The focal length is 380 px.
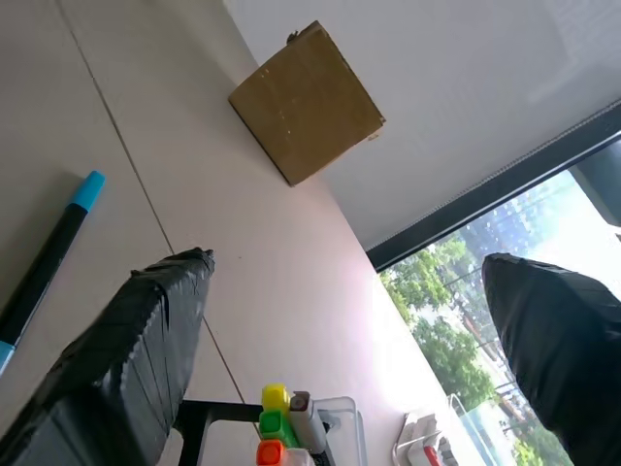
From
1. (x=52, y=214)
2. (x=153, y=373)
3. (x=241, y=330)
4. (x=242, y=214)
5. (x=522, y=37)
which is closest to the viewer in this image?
(x=153, y=373)

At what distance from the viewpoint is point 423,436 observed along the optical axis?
1.155ft

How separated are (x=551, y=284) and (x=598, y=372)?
1.8 centimetres

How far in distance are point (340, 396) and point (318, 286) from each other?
0.121m

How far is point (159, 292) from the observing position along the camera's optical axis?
0.227ft

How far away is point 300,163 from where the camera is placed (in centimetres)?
49.1

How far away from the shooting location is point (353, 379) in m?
0.351

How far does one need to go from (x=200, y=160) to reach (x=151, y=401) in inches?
12.27

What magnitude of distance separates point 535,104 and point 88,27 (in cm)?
86.2

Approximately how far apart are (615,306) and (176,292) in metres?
0.080

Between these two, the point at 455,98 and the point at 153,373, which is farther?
the point at 455,98

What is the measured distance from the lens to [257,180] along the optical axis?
1.483ft

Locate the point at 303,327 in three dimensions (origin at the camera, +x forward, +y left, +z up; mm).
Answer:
(330, 2, -82)

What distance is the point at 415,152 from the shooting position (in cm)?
86.6

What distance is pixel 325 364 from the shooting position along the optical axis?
32.5 cm

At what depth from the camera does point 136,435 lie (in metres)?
0.060

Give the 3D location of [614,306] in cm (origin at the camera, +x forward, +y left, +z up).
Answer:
(6.7, -5.5, -1.3)

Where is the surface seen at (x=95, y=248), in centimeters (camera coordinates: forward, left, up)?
(20.5, 11.3, -0.8)

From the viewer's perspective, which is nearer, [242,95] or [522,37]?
[242,95]

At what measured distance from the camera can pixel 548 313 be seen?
2.92 inches

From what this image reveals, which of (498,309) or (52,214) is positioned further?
(52,214)

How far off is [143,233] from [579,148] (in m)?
0.945

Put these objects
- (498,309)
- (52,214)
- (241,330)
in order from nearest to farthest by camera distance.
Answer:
(498,309)
(52,214)
(241,330)
